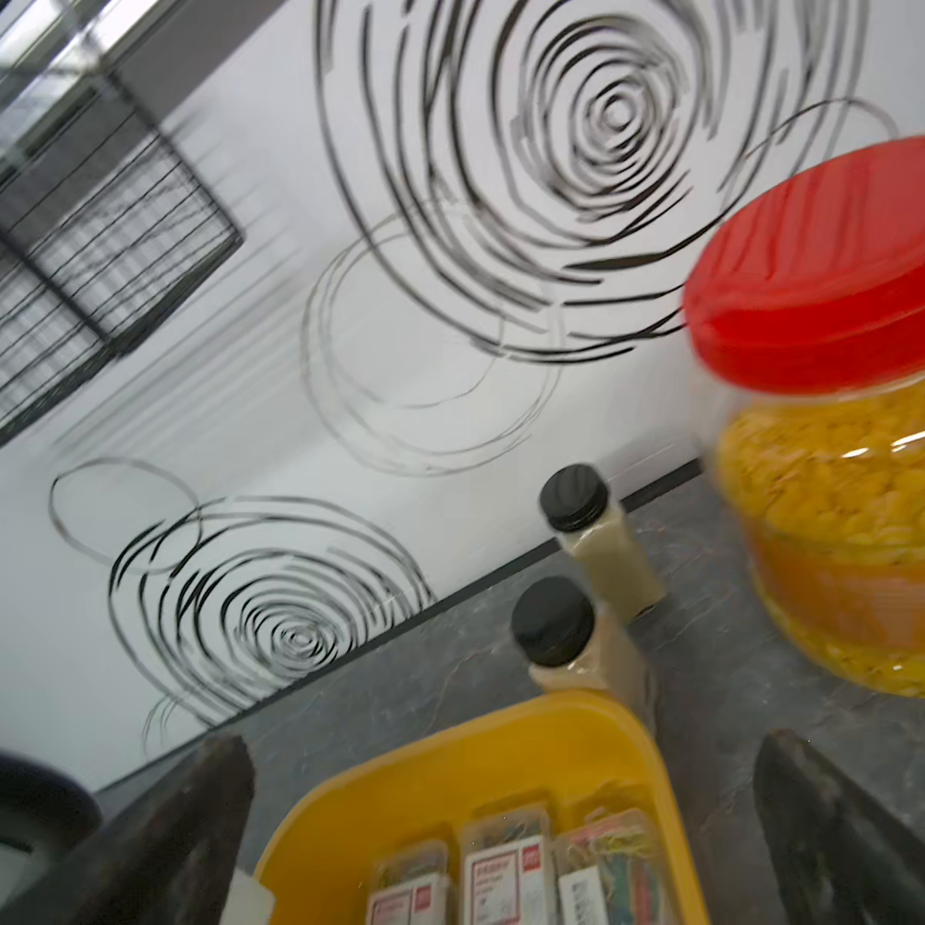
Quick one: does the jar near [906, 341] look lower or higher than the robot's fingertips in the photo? In the photo, the jar near [906, 341] appears higher than the robot's fingertips.
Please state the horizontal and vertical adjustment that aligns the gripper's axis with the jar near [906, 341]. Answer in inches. Shift 4.5in to the right and 2.0in up.
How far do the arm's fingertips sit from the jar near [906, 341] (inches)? My estimate: 5.9in.
